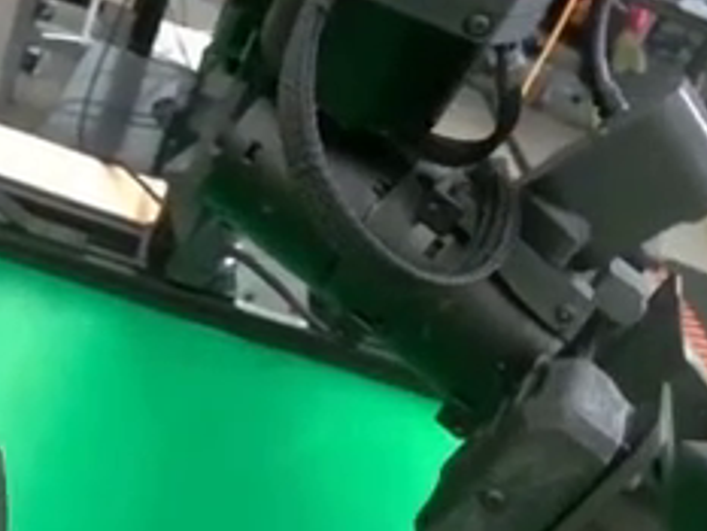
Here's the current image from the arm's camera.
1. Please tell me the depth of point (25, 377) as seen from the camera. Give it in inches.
19.9 in.
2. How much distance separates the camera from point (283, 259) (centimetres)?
29.3 cm.
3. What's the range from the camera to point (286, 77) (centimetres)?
25.0 cm.
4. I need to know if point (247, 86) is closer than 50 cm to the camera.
Yes.
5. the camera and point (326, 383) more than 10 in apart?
Yes.
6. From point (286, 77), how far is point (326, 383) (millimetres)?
391 mm.
